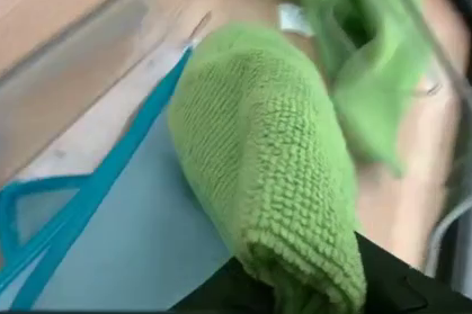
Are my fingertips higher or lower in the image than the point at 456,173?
Lower
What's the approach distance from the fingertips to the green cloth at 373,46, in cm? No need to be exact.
18 cm
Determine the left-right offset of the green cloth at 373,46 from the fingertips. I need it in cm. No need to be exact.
Right by 7 cm
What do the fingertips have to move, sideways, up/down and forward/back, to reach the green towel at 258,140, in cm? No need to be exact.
Left by 1 cm, up by 3 cm, back by 1 cm
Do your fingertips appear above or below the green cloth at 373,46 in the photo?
Below
